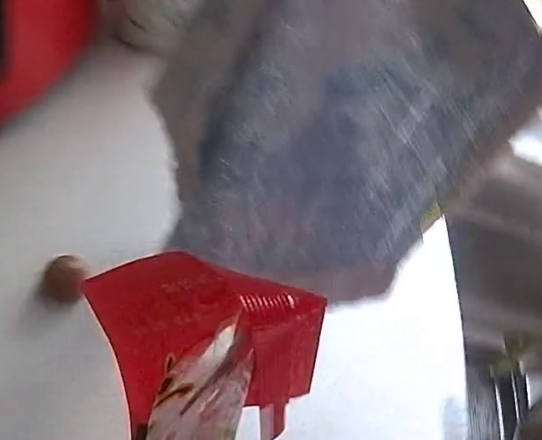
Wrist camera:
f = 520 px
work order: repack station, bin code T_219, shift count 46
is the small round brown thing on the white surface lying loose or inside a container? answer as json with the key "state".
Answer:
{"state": "loose"}
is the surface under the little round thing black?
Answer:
no, it's white.
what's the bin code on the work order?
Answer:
the bin code is T_219.
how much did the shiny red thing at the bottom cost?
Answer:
i can't tell what it cost from a photo.
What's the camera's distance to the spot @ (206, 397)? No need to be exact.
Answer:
That's 4 inches.
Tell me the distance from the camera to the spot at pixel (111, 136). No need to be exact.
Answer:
Approximately 12 inches.
